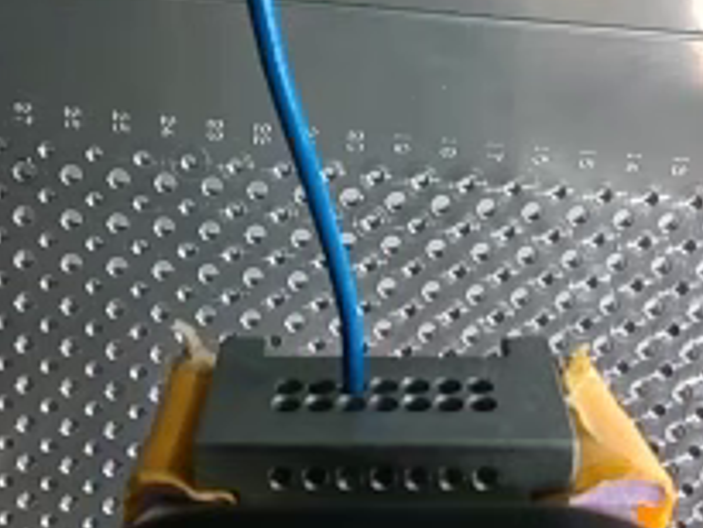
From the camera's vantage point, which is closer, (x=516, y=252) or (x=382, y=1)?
(x=382, y=1)

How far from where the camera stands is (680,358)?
47.0 cm

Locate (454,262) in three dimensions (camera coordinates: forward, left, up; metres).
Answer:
(0.456, -0.046, 0.001)

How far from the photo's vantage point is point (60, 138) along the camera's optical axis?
43.9 cm

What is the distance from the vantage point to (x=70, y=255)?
17.95 inches

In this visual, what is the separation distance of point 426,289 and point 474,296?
0.022 m

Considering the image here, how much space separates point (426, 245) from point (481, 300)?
0.120ft

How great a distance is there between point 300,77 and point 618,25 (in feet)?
0.438

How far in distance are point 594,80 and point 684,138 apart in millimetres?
47

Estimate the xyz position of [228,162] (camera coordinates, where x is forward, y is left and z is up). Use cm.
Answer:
(44.2, 5.3, 4.3)

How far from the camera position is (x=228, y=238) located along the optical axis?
452 millimetres

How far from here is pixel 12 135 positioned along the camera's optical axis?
17.26 inches

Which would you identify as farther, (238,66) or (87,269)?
(87,269)

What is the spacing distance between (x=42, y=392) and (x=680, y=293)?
0.293 meters

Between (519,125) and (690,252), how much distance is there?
9.7 centimetres

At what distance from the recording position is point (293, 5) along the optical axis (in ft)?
1.380

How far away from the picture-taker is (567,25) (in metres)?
0.423

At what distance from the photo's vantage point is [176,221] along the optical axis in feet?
1.476

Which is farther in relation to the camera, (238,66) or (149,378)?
(149,378)

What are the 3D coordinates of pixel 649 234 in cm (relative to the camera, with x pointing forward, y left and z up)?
(45.1, -13.1, 1.3)

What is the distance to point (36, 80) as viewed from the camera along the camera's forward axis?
0.431 meters
